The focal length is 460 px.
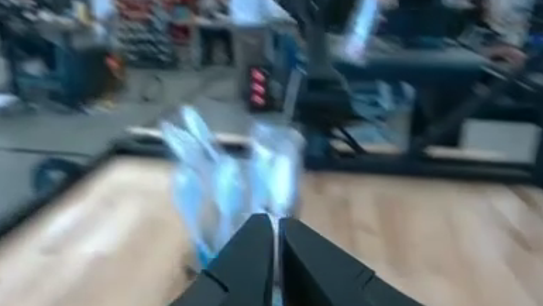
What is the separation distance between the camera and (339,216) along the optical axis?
60.7cm

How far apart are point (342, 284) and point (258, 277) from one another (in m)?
0.01

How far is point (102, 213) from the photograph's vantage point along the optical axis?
57.3 cm

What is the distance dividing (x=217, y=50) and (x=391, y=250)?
4.05 m

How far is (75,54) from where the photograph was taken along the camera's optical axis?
3387 mm

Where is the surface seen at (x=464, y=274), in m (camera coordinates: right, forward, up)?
(0.202, 0.496, -0.128)

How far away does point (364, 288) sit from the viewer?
71mm

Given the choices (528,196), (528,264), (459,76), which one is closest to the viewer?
(528,264)

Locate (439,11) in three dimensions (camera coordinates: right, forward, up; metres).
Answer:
(0.440, 1.244, 0.373)

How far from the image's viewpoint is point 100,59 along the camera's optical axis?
3.58m

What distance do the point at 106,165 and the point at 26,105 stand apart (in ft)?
11.00

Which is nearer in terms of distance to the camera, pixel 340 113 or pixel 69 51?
pixel 340 113

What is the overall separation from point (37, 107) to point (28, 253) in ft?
11.66

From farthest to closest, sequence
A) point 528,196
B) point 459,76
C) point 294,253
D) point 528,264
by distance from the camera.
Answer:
point 459,76, point 528,196, point 528,264, point 294,253

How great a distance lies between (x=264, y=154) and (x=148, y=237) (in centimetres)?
31.2

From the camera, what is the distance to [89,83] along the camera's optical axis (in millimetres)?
3513

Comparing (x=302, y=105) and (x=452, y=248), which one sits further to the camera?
(x=302, y=105)

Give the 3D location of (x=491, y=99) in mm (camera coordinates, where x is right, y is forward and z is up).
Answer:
(341, 740, 84)

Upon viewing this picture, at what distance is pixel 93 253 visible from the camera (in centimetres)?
48.8

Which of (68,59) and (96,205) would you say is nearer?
(96,205)

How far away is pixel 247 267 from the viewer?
7.7cm

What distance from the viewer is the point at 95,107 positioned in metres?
3.60

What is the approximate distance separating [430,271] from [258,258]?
0.46 m
